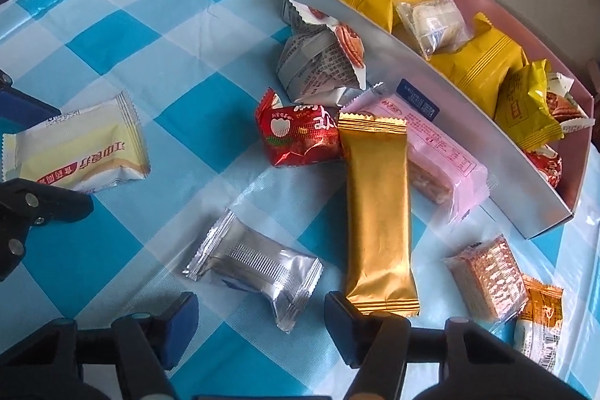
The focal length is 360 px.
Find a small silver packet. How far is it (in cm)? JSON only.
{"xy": [246, 259], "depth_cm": 16.5}
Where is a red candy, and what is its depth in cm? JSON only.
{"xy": [296, 134], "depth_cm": 17.3}
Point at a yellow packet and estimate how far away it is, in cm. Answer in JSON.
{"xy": [524, 117], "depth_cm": 17.7}
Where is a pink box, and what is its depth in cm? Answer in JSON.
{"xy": [532, 205], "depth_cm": 17.9}
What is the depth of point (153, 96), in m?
0.208
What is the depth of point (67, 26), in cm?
22.5
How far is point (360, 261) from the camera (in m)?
0.168
